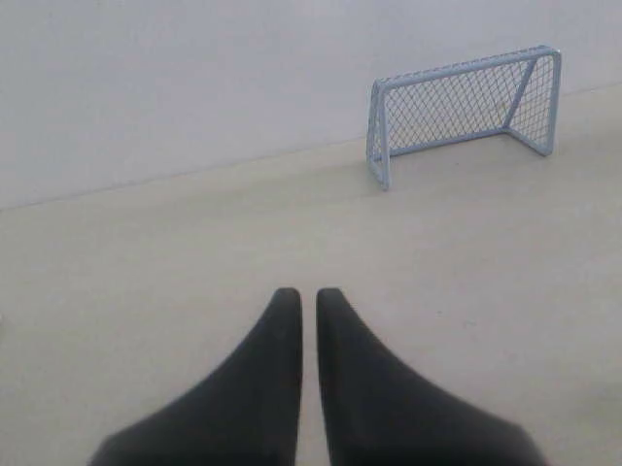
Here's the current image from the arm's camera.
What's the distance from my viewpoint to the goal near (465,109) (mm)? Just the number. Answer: 637
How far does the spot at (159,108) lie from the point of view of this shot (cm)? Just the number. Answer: 63.7
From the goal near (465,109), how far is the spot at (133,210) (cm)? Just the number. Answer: 45.1
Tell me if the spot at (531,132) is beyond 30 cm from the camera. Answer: Yes.
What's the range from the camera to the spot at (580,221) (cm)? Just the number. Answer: 45.1
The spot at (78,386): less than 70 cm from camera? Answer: Yes.
